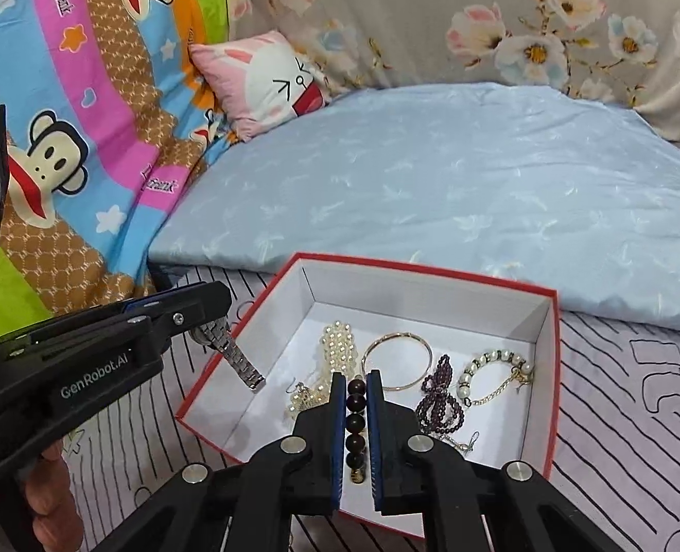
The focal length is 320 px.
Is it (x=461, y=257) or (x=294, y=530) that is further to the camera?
(x=461, y=257)

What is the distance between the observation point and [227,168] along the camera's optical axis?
644 millimetres

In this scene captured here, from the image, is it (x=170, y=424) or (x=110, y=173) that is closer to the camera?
(x=170, y=424)

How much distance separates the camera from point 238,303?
1.171ft

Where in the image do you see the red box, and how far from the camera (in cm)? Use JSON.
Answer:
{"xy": [551, 370], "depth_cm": 16.0}

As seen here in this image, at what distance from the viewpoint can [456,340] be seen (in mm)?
258

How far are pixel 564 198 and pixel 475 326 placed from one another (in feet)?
0.810

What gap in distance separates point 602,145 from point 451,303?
59.4 centimetres

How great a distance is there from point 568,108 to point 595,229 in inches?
23.47

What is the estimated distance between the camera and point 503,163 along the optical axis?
1.397ft

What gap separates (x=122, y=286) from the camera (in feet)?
1.353

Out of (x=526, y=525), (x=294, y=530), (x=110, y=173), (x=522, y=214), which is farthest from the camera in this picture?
(x=110, y=173)

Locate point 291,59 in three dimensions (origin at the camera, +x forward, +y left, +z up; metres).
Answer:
(0.821, 0.160, 0.678)

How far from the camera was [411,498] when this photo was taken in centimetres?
5.7

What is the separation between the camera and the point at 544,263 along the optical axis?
0.854ft

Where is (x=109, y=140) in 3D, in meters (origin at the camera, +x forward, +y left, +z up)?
(0.464, 0.452, 0.278)

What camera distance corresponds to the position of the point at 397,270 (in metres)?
0.256

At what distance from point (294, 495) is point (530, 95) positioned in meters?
0.988
